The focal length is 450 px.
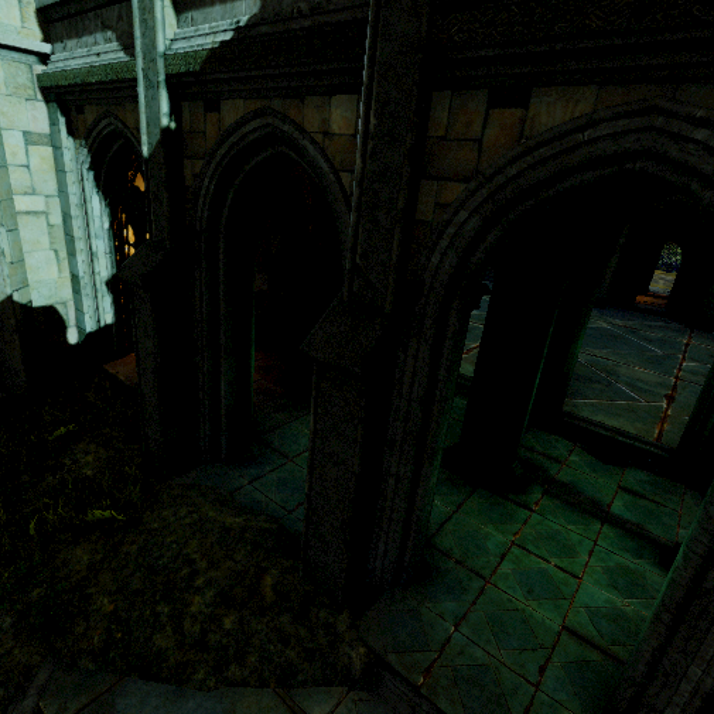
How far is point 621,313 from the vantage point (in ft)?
56.3

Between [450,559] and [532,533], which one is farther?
[532,533]

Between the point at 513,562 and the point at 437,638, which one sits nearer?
the point at 437,638

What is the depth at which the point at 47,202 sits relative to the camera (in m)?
7.05

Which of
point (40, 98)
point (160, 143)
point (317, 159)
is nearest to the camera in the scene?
point (317, 159)

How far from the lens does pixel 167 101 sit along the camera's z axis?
4.79 m

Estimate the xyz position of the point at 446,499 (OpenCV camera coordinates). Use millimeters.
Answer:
(1243, 2031, 6595)

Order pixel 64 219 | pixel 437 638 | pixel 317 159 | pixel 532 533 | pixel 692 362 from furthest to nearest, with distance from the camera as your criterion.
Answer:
pixel 692 362, pixel 64 219, pixel 532 533, pixel 437 638, pixel 317 159

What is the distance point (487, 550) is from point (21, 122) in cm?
895

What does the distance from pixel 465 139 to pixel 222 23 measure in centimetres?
285

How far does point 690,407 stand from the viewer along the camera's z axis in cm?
999

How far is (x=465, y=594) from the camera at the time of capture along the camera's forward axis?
513 cm

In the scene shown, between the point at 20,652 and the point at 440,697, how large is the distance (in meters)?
3.92

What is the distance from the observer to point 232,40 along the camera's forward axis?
4.02 metres

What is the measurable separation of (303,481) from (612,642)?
13.1 feet

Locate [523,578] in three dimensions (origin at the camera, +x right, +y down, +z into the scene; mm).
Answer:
(1919, 2579, 5448)

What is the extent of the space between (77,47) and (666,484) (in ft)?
35.8

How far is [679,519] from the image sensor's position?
676 cm

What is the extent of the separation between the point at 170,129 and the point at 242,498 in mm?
4681

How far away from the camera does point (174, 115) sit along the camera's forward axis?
195 inches

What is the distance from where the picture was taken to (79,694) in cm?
386

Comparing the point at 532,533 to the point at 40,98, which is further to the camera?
the point at 40,98

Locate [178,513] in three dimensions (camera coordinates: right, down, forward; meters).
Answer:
(-2.24, 1.95, 5.54)
